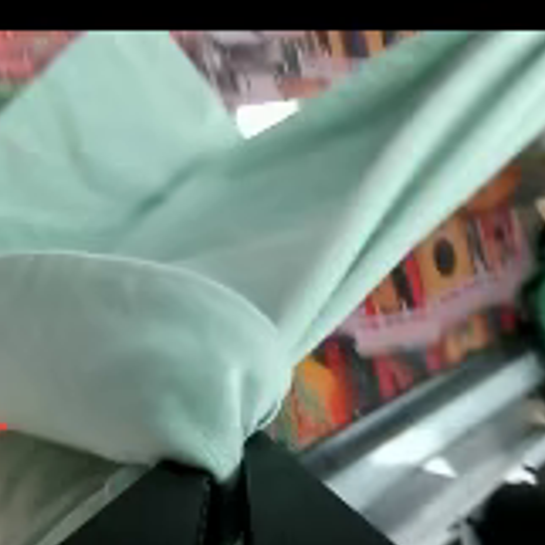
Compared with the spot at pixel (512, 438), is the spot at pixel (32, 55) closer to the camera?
Yes.
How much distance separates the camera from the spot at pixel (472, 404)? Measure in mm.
About 830 mm.
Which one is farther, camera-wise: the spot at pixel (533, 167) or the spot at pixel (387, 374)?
The spot at pixel (533, 167).
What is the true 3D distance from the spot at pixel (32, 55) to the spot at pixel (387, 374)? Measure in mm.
About 420 mm.
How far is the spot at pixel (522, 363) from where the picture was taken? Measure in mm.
About 920 mm.
